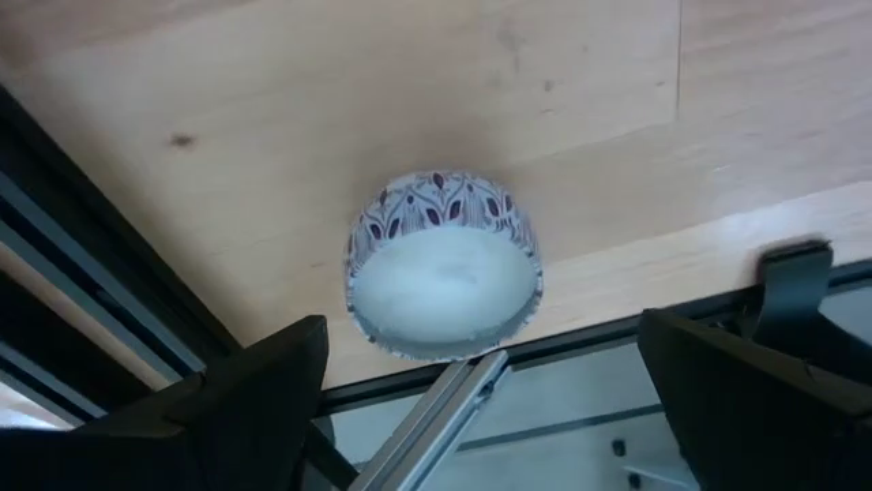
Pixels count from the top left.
How far does the round patterned candle cup seen at (443, 265) lie from the point of view of this shot? Answer: The distance from the camera to the round patterned candle cup seen at (443, 265) is 13.0 cm.
Let's figure out how wide the round patterned candle cup seen at (443, 265) is. Answer: Edge to edge, the round patterned candle cup seen at (443, 265) spans 5.9 cm.
